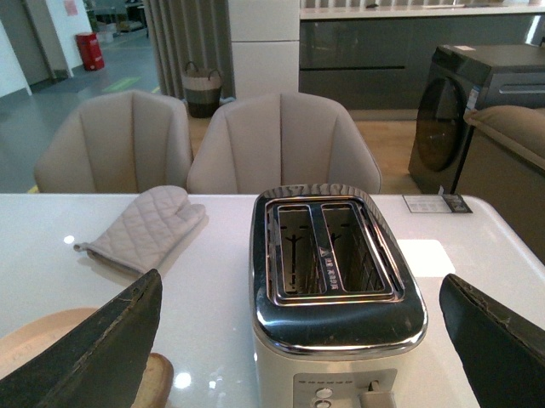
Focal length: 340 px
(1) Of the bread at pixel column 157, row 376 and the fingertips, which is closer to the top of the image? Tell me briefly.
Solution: The fingertips are closer to the top edge than the bread at pixel column 157, row 376.
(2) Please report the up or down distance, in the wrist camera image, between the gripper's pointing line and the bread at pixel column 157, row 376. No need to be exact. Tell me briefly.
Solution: Just 28 cm down.
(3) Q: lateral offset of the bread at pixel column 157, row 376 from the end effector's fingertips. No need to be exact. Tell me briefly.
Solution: I'd say 13 cm left.
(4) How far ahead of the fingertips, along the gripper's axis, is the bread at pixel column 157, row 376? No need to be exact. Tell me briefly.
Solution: 15 cm ahead.
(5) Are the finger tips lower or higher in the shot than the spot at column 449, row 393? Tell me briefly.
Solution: The finger tips are higher in the shot.
